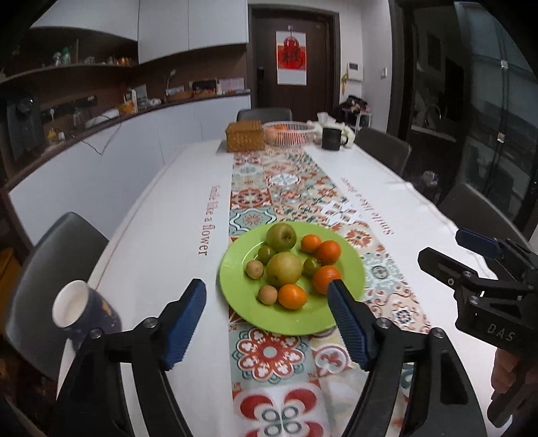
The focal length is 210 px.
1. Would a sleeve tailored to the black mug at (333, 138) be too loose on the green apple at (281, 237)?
yes
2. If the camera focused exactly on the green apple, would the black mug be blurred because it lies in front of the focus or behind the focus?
behind the focus
